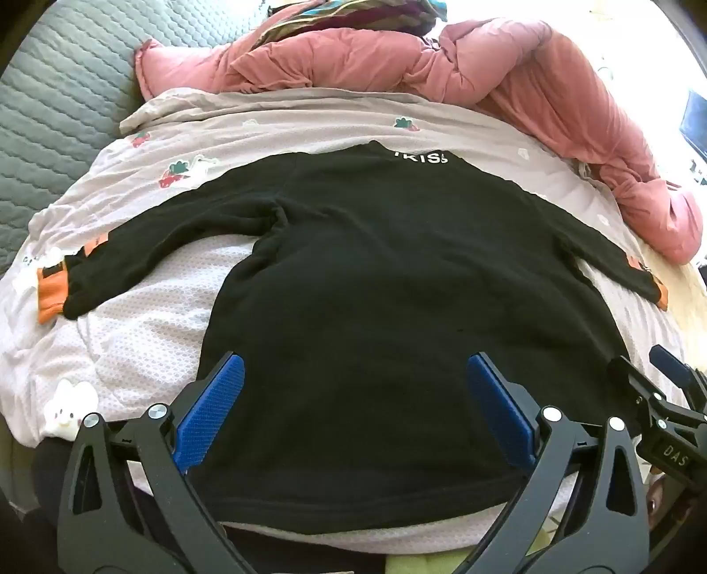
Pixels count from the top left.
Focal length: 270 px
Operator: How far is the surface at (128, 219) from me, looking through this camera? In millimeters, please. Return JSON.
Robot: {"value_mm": 260}
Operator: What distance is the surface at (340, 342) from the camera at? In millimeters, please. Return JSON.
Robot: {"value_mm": 183}
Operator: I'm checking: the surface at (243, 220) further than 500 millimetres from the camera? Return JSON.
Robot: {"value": false}
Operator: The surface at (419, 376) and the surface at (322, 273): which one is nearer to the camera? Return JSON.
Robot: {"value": "surface at (419, 376)"}
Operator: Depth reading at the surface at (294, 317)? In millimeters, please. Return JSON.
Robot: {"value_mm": 186}
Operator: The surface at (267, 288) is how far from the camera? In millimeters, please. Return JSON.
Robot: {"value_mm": 194}
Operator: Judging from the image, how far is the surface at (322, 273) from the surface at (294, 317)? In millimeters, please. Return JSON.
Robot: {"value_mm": 45}
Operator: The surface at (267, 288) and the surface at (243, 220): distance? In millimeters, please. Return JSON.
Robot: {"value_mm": 97}
